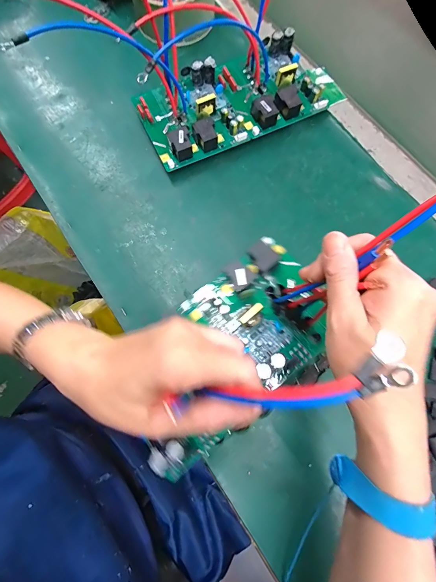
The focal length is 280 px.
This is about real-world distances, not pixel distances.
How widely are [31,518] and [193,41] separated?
59.7 cm

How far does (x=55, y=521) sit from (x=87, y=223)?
11.96 inches

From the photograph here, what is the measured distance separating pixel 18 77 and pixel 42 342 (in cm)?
44.9

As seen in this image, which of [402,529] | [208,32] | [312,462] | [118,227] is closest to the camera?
[402,529]

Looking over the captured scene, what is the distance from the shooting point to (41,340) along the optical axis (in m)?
0.212

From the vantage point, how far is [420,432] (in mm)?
164

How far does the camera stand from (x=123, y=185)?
1.221 feet

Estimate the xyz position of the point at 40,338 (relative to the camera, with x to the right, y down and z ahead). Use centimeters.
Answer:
(-13.7, 3.6, 21.4)

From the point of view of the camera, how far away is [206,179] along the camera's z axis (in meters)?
0.378

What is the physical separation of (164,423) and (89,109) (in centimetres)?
43.8

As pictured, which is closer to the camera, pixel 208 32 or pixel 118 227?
pixel 118 227

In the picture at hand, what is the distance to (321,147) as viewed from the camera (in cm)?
39.2

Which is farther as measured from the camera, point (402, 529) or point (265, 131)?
point (265, 131)

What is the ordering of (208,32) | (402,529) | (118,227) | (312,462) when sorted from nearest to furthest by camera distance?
(402,529) → (312,462) → (118,227) → (208,32)

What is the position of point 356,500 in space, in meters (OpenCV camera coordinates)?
(0.085, 0.128, 0.173)

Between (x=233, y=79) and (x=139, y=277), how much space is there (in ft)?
0.996

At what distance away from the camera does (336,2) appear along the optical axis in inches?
20.33

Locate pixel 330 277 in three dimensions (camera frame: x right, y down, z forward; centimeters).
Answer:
(7.2, -0.9, 18.2)

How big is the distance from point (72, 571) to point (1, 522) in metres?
0.051

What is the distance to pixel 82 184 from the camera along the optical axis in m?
0.368

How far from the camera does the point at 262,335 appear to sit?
29.0 cm

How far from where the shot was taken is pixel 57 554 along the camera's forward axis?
16.5 centimetres

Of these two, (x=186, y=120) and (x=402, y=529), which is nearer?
(x=402, y=529)
